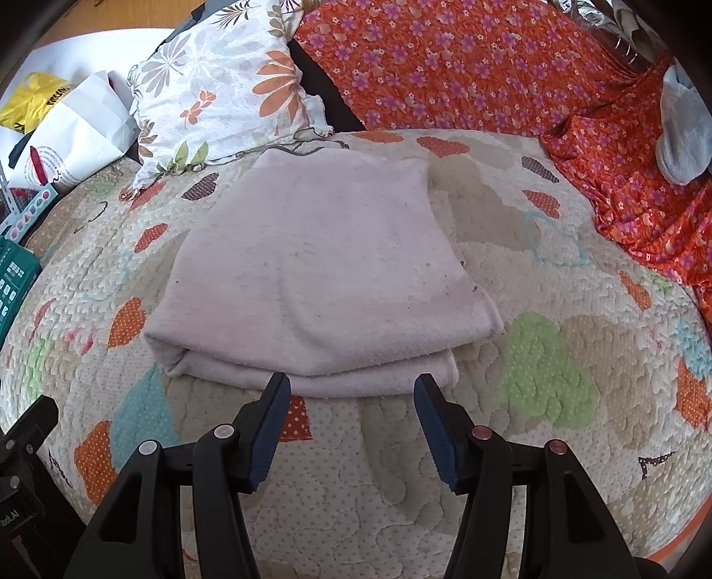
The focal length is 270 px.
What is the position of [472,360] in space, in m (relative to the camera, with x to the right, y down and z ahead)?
(0.077, 0.035, 0.161)

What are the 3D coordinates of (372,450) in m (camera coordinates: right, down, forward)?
(0.011, 0.077, 0.131)

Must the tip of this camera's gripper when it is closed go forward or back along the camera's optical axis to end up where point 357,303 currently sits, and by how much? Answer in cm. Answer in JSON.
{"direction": "forward", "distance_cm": 2.5}

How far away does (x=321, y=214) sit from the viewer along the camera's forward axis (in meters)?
0.193

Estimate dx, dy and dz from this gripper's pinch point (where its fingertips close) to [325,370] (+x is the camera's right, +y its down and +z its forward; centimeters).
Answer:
(-1.5, -0.1, 1.7)

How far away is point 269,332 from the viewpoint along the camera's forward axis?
0.156 metres

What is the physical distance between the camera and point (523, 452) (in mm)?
64

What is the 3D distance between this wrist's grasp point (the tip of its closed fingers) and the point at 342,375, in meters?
0.019

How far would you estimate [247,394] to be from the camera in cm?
15.3

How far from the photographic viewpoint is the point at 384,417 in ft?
0.469

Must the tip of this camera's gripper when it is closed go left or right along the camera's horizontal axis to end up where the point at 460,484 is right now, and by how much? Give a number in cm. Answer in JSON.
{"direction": "right", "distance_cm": 2.9}

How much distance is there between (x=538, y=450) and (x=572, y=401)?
11.3 centimetres

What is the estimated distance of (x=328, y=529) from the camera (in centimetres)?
10.4

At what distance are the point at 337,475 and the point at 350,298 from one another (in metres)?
0.098

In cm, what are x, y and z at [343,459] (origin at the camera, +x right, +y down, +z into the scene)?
(-0.4, 8.1, 12.9)

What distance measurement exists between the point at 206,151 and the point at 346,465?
0.529 metres

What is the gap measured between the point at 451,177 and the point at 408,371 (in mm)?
276

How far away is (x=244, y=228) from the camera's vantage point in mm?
183

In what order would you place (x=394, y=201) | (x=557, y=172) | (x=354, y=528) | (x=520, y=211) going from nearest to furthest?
(x=354, y=528)
(x=394, y=201)
(x=520, y=211)
(x=557, y=172)

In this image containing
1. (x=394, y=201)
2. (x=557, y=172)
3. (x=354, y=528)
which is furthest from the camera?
(x=557, y=172)

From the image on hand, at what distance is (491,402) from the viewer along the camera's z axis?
0.141 m

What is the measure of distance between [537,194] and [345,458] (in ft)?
1.250

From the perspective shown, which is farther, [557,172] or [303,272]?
[557,172]

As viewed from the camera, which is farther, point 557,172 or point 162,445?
point 557,172

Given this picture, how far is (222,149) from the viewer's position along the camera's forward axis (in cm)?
39.9

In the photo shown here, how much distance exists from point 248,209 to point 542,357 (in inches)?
9.70
